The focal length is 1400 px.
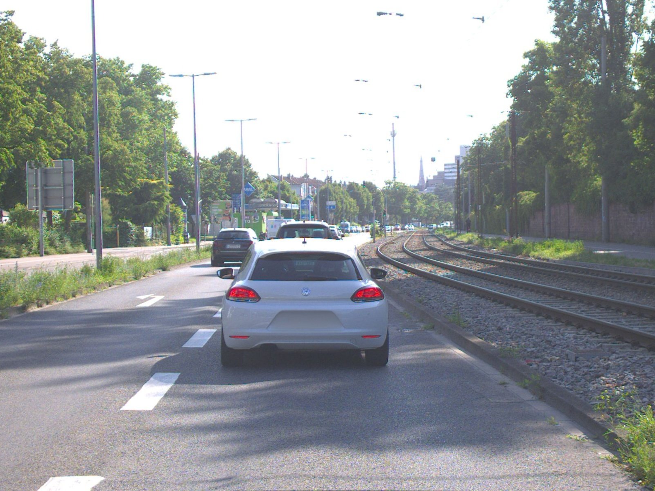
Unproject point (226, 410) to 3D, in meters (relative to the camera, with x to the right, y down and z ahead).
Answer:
(-0.87, 1.40, 12.01)

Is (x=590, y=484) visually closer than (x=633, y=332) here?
Yes

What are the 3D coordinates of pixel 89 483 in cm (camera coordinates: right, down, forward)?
(-141, 141, 834)

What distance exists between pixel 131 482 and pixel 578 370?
21.5ft

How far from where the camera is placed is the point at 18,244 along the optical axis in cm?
8009

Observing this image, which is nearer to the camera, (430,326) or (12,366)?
(12,366)

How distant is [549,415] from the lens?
37.2 feet

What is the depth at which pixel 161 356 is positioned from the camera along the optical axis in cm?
1664

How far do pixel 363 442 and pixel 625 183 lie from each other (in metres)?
59.3

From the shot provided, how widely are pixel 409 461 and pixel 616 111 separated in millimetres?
61000

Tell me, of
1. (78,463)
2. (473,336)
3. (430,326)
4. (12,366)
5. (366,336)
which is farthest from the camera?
(430,326)

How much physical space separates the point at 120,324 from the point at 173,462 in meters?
13.6

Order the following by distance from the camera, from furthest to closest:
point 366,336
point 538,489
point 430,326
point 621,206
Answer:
point 621,206, point 430,326, point 366,336, point 538,489

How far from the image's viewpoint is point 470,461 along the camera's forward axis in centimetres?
907

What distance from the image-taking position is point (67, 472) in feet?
28.7

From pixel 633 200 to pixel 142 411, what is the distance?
57.3 m

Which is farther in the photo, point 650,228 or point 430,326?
point 650,228

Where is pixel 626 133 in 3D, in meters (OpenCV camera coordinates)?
(14.45, -5.39, 67.72)

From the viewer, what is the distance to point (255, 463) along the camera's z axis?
915cm

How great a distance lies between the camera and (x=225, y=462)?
9229 mm

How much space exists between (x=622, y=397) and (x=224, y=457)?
4014 millimetres

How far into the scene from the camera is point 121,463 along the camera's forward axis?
9.05 m

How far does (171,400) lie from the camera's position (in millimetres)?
12484
